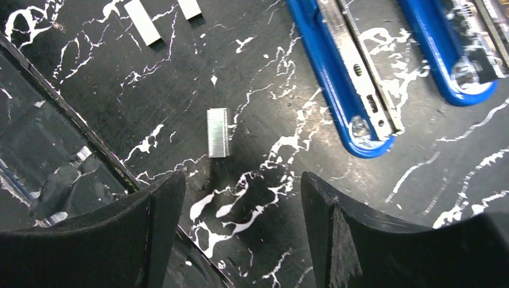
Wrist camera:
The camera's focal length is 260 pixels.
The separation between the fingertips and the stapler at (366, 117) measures 3.5 in.
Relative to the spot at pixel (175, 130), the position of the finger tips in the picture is lower.
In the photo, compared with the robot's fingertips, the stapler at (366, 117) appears higher.
